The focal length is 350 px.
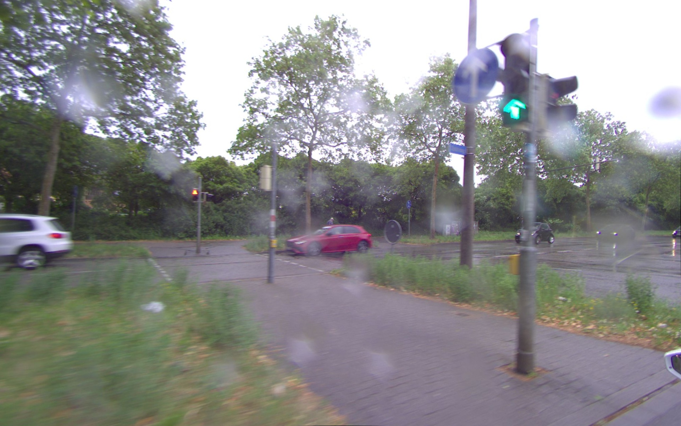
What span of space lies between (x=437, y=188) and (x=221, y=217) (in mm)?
18271

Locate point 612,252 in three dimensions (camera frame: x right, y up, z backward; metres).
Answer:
(13.03, -1.73, -16.88)

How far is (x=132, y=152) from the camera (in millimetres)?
20635

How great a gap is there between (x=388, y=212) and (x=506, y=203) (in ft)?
51.9

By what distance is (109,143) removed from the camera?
19.8 meters

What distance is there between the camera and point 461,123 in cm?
409

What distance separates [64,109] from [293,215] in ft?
47.7

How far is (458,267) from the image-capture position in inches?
287

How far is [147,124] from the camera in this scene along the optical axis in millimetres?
17710

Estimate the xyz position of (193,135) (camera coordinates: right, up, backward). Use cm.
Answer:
(-754, 390, -1761)

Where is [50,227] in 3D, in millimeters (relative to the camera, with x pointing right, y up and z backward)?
(-9339, -365, -11157)

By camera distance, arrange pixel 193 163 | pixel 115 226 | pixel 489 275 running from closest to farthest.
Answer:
pixel 489 275, pixel 115 226, pixel 193 163

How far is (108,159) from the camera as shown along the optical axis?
1951 centimetres

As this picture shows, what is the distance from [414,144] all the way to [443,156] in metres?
2.75

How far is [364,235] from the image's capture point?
690 inches

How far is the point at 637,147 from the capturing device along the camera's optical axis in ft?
116

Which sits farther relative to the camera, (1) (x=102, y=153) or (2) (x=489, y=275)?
(1) (x=102, y=153)

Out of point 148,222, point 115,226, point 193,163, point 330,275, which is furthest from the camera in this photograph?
point 193,163

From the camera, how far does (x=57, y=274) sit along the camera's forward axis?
603cm

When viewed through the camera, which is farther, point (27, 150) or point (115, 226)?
point (115, 226)

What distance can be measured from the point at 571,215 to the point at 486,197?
23.5 meters

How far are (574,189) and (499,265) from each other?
45.3 m
